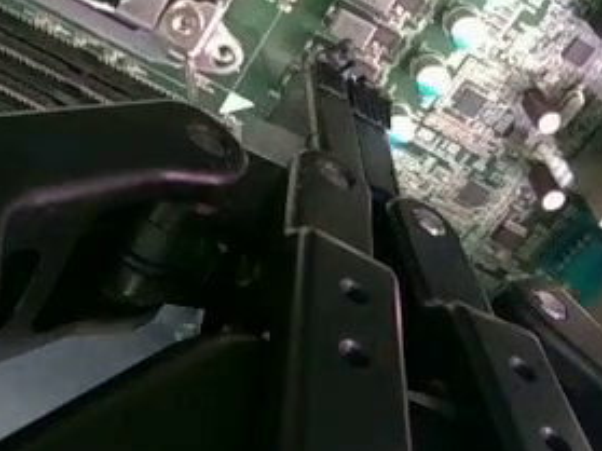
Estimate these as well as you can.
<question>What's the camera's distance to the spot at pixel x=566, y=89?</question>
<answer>21.0cm</answer>
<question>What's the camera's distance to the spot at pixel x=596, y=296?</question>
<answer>22.7cm</answer>
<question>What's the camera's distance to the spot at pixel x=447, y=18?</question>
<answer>19.9cm</answer>
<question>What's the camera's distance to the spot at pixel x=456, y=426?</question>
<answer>9.3cm</answer>
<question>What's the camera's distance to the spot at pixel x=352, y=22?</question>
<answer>19.4cm</answer>
